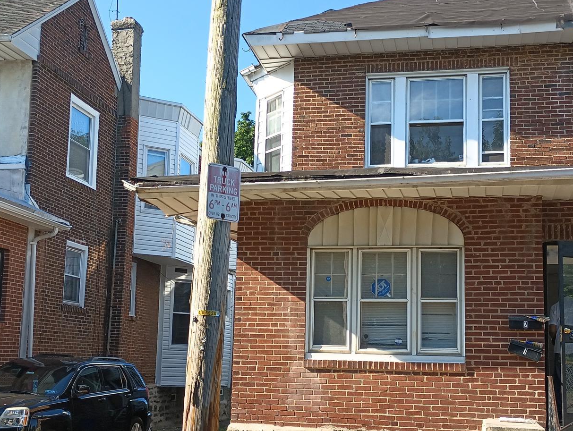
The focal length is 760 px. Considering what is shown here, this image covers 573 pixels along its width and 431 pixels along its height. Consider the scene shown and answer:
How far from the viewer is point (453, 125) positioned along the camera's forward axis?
1042 cm

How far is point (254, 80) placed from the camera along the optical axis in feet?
42.6

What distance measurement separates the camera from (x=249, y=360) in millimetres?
9644

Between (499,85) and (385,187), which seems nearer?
(385,187)

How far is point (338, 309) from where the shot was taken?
9.73m

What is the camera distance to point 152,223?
19.1 m

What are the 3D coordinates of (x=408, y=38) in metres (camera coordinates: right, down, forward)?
(1.65, -2.37, 10.28)

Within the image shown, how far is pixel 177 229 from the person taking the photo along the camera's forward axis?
19.5 meters

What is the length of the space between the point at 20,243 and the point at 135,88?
20.8 feet

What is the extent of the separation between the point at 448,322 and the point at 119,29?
13.3m

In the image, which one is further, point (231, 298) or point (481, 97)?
point (231, 298)

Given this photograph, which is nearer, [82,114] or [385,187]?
[385,187]

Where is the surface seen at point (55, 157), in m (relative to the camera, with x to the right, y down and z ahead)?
(-4.71, -1.17, 15.71)

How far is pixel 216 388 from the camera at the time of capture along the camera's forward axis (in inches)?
226

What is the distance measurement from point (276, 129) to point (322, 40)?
1.87 m

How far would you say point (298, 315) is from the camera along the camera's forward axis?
9635 millimetres

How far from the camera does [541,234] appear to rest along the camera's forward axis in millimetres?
9198

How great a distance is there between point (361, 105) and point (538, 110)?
2391 mm

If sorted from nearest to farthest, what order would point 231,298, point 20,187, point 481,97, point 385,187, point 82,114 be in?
point 385,187
point 481,97
point 20,187
point 82,114
point 231,298

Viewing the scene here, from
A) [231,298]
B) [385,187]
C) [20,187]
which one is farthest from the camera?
[231,298]

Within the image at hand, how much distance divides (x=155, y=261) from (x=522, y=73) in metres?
12.0

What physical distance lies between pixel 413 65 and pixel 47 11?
8.71 m

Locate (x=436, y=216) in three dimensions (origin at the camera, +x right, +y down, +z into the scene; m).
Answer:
(1.90, 0.01, 9.54)
